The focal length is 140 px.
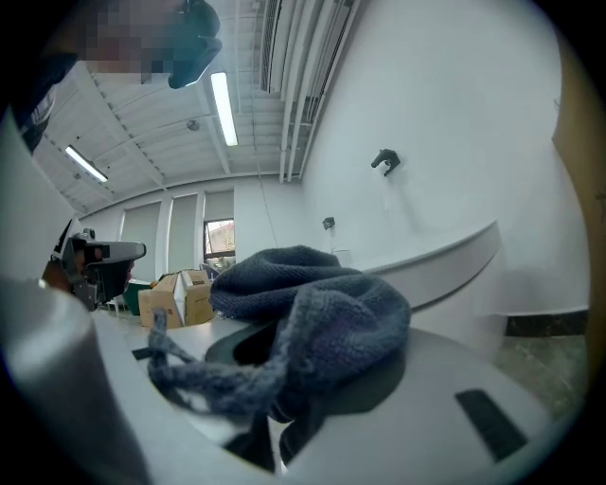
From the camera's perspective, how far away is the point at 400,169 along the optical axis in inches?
30.46

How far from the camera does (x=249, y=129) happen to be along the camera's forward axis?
1976 mm

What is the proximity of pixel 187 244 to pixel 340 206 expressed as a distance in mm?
3028

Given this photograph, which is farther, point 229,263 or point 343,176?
point 229,263

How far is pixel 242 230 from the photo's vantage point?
2696mm

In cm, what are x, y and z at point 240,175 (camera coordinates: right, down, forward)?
(-143.0, -137.8, 278.2)

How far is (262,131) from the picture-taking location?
81.99 inches

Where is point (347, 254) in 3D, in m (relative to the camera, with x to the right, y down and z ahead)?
(0.348, 0.128, 1.237)

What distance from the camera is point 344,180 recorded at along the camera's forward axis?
145.1cm

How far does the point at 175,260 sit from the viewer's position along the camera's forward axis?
2334mm

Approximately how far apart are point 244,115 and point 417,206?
2557 mm

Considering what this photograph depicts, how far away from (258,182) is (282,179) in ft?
1.896

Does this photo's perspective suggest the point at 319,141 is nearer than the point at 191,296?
No

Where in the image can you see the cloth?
[312,313]

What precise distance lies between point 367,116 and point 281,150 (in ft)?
5.411

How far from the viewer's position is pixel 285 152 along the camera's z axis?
225.4cm

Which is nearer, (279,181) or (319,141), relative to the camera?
(319,141)

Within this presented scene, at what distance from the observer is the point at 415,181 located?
2.264 feet
